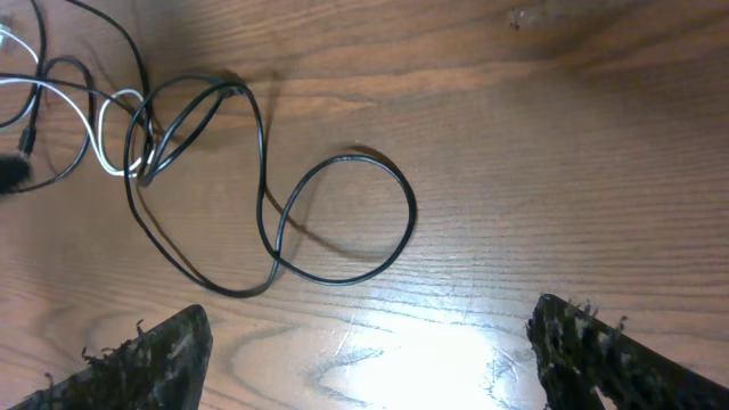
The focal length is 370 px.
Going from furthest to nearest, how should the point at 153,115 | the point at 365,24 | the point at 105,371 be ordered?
the point at 153,115
the point at 365,24
the point at 105,371

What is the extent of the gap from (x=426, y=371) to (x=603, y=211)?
0.549ft

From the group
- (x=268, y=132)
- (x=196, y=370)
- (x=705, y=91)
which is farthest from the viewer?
(x=268, y=132)

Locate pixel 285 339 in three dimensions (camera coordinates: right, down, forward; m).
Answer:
(-0.067, 0.121, 0.326)

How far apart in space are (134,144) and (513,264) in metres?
0.387

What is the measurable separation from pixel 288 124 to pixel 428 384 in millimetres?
238

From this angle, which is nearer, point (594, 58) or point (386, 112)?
point (594, 58)

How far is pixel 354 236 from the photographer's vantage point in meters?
0.298

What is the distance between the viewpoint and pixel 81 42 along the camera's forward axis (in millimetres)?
420

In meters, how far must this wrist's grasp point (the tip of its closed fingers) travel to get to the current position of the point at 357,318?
0.212

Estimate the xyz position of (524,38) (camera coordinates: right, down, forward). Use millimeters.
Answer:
(110, -112, 248)

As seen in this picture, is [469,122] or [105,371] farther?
[469,122]

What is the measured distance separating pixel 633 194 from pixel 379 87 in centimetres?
18.6

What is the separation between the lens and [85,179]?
42.4 cm

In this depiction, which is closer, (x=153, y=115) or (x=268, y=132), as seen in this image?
(x=268, y=132)

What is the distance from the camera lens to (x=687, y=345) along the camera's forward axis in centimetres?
21.8

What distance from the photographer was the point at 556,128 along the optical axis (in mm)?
242

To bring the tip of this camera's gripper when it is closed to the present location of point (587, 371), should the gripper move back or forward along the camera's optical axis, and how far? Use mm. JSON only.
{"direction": "back", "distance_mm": 21}

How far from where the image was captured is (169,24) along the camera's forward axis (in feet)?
1.210

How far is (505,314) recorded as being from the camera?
0.257 m

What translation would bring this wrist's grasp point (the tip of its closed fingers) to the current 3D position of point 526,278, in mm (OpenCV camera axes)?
(113, 16, 156)

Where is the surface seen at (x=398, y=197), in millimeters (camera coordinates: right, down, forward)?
(28, -4, 284)

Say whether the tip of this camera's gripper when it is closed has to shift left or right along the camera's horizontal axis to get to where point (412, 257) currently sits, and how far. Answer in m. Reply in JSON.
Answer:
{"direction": "right", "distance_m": 0.039}

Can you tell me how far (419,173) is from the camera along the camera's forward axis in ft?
0.908

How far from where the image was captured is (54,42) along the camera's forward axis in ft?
1.439

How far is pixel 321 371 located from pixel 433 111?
0.760ft

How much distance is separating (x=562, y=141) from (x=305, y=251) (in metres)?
0.210
